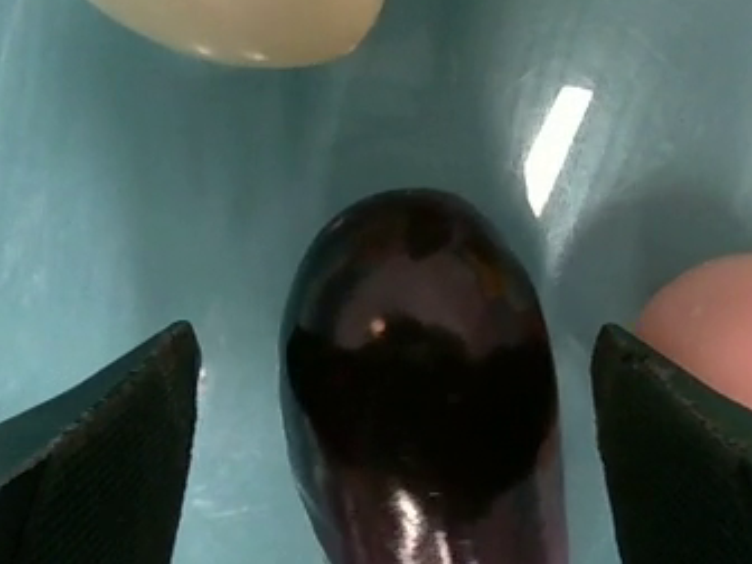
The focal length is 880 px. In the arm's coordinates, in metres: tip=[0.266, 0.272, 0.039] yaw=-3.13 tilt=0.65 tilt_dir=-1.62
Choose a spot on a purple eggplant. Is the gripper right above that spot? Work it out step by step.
Purple eggplant: at (430, 442)
Going straight down, the gripper lands at: (388, 391)
Error right in the picture ≈ 0.006 m
Error up in the picture ≈ -0.001 m
Picture right, in the arm's axes = (cos(yaw), sin(yaw)) = (cos(-3.13), sin(-3.13)) = (-1.000, -0.012)
Picture up, in the arm's axes = (-sin(yaw), cos(yaw)) = (0.012, -1.000)
Move = error right · picture right + error up · picture up = 0.006 · (-1.000, -0.012) + (-0.001) · (0.012, -1.000) = (-0.006, 0.001) m
Target = tip + move = (0.266, 0.272) + (-0.006, 0.001) = (0.260, 0.273) m
Distance to move = √((-0.006)² + 0.001²) = 0.006 m
Lined up (within 0.02 m)? 0.006 < 0.02, so yes
